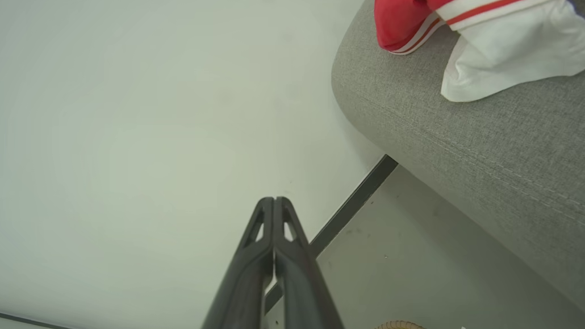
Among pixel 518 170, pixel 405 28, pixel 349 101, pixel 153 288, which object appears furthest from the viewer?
pixel 153 288

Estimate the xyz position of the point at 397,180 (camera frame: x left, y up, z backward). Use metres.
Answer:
(-0.263, -0.042, -0.695)

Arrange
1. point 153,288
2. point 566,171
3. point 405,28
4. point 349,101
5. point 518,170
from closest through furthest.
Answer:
point 566,171
point 518,170
point 405,28
point 349,101
point 153,288

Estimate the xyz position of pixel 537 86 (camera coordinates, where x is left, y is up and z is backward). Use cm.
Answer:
(-14.5, 4.6, -16.7)

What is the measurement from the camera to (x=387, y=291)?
1.886 feet

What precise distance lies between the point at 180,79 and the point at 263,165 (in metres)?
0.238

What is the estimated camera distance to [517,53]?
15.6 centimetres

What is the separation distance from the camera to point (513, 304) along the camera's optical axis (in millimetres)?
393

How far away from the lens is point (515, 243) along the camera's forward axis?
200mm

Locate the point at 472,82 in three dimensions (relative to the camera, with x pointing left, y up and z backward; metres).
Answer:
(-0.120, 0.055, -0.191)

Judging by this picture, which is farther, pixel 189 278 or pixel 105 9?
pixel 189 278

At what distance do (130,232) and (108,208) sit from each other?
80 mm

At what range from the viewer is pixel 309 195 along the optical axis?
0.695 meters

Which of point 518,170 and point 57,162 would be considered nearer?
point 518,170

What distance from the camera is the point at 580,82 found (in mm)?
147

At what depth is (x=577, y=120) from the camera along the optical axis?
0.145m

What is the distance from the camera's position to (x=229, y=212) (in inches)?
26.36

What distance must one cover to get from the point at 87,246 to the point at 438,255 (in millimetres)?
794

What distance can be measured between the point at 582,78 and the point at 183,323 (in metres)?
1.001

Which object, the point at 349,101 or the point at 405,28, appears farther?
the point at 349,101

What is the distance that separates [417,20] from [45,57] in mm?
560

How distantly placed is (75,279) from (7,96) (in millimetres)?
469

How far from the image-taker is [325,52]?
54.7 centimetres
